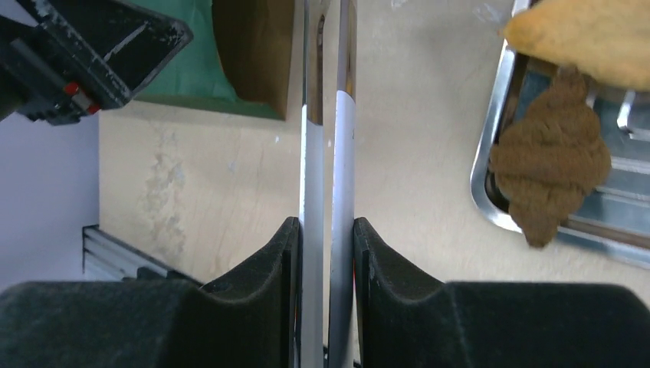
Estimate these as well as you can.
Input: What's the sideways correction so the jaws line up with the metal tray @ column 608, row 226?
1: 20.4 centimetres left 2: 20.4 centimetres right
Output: 2
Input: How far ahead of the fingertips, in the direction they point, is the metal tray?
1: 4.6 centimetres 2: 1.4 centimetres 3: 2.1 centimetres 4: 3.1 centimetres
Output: 1
